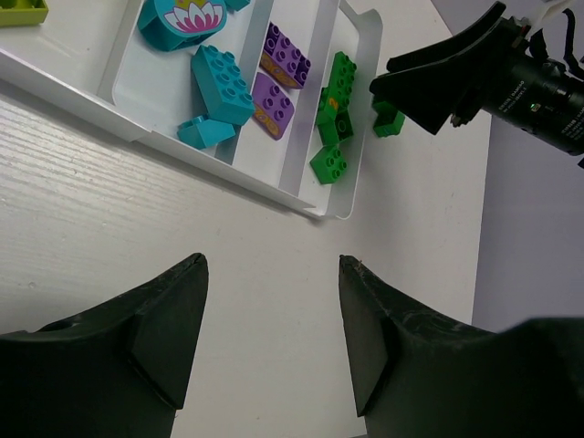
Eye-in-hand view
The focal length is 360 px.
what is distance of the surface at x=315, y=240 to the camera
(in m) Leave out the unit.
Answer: 0.410
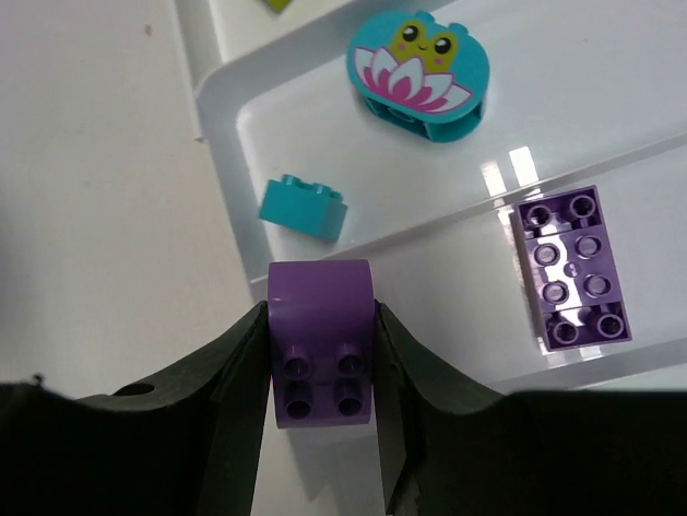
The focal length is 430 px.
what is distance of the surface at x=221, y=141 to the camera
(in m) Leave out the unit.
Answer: 0.219
